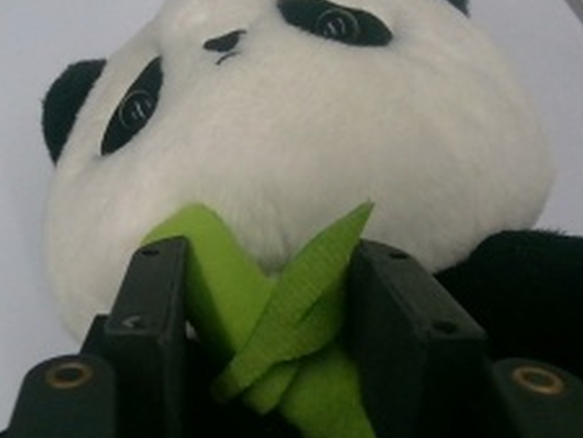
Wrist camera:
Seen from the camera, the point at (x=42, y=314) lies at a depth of 200 mm.
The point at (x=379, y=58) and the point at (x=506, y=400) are 96 mm apart.
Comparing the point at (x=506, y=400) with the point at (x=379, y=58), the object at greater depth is the point at (x=379, y=58).
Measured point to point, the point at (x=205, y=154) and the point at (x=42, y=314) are 115 mm apart.
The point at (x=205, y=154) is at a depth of 128 mm.
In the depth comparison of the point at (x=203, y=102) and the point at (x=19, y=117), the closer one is the point at (x=203, y=102).
